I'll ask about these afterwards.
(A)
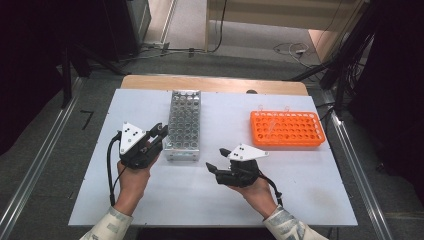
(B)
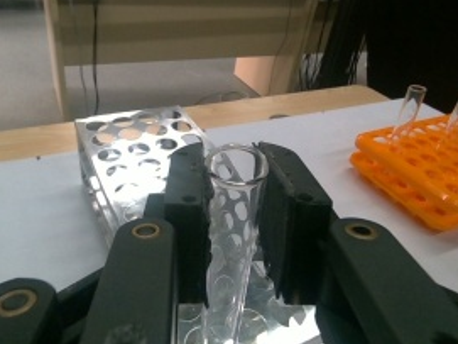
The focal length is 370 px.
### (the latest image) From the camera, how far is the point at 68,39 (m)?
approx. 1.37 metres

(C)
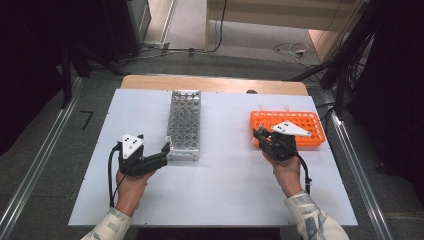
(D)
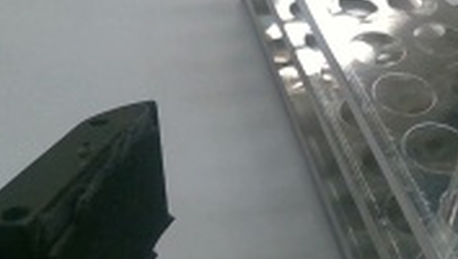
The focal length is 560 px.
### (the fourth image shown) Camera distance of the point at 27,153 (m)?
approx. 0.26 metres

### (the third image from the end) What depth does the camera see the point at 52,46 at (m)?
approx. 1.45 metres

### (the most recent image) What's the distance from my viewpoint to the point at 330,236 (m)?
approx. 0.22 metres

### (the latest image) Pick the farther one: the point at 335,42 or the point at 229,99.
the point at 229,99

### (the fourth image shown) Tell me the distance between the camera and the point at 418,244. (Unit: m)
approx. 0.15 metres

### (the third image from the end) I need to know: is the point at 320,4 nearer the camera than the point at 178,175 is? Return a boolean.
false

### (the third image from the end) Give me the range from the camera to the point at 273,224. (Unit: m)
approx. 0.09 metres

